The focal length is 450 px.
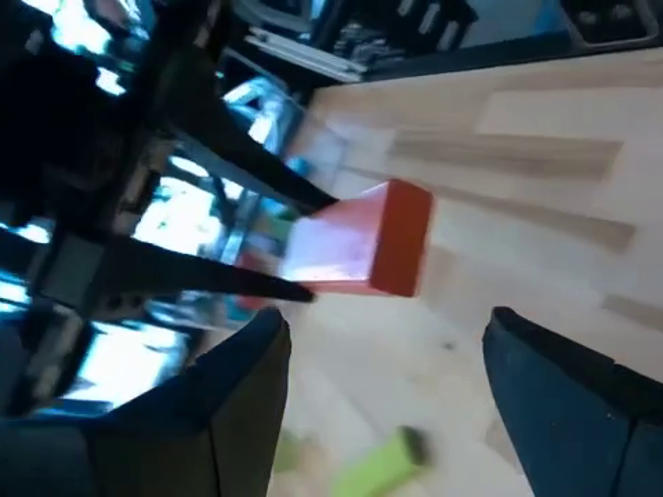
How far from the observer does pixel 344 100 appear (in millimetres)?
519

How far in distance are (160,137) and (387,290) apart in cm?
10.7

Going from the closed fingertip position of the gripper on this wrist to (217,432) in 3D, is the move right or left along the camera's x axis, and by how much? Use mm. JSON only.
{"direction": "left", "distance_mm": 29}

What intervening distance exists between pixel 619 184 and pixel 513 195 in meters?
0.06

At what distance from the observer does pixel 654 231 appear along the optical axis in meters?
0.20

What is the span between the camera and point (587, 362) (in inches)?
2.86

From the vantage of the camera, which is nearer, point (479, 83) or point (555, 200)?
point (555, 200)

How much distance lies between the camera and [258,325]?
94 millimetres

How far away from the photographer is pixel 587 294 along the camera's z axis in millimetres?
217

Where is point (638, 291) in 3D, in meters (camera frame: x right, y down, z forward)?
(0.140, 0.020, 0.198)

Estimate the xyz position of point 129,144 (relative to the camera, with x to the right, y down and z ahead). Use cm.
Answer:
(-7.2, -3.7, 16.2)

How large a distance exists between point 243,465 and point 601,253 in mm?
211

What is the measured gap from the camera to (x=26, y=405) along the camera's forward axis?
0.16 m

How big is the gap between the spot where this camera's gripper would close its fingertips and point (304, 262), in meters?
0.06

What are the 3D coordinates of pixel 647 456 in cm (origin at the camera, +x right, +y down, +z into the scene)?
(3.9, 2.6, 5.4)

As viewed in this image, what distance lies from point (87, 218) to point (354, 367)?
0.23 meters

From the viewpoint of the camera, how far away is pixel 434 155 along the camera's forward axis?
1.153ft

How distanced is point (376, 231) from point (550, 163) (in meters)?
0.19

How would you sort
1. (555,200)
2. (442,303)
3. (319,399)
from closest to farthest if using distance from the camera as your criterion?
(555,200) → (442,303) → (319,399)

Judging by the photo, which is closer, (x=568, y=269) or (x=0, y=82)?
(x=0, y=82)

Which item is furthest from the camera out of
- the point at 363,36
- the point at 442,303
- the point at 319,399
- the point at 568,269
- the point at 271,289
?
the point at 363,36

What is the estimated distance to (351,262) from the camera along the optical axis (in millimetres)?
123

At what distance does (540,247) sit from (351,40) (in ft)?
1.51

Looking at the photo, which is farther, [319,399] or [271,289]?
[319,399]

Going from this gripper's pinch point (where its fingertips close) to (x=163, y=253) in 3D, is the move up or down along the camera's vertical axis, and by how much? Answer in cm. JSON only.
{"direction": "up", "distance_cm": 1.8}

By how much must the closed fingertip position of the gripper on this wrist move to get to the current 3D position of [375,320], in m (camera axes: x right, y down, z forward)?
(0.020, 0.035, 0.230)

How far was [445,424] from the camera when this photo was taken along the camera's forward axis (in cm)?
25.7
